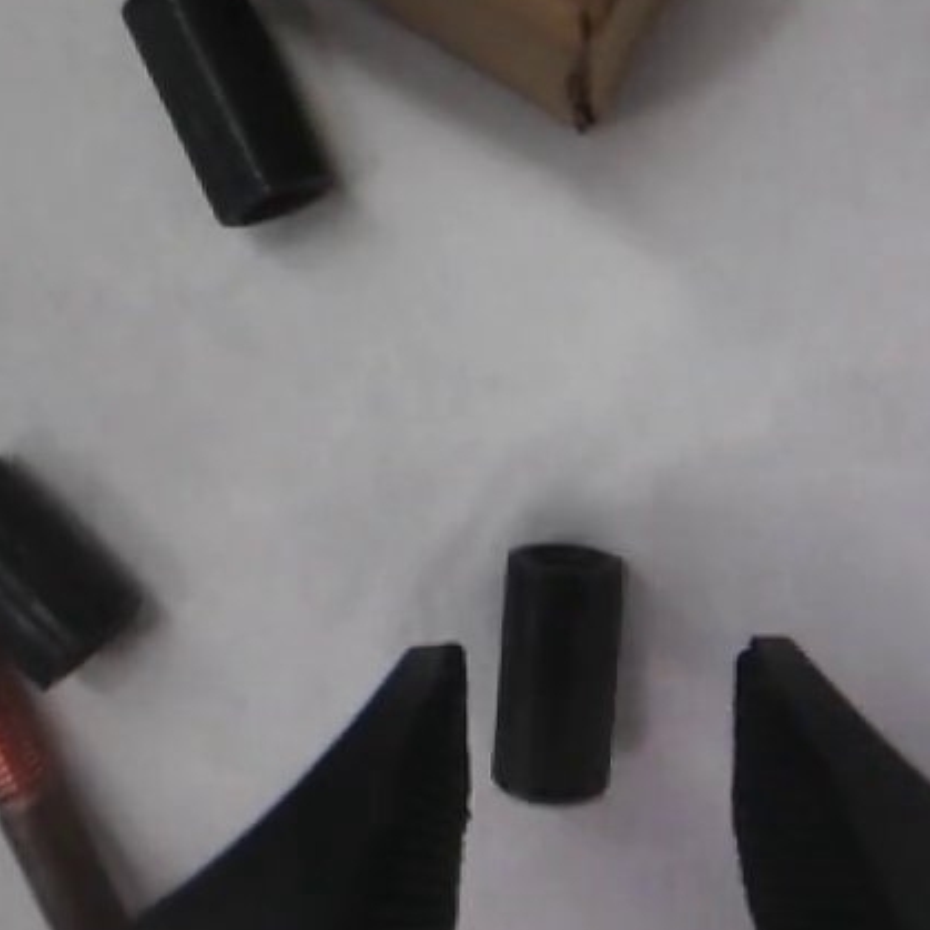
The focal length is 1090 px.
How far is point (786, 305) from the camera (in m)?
0.17
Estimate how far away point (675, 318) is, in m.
0.17
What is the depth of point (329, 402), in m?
0.17
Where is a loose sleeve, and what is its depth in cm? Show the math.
Position in the image: (556, 658)
Opposite edges: (549, 804), (568, 545)
Apparent size = sqrt((568 - 549)**2 + (804 - 545)**2) = 260 px
Real size ~ 3.8 cm
Depth = focal length * real size / apparent size = 1090 * 3.8 / 260 = 15.9 cm
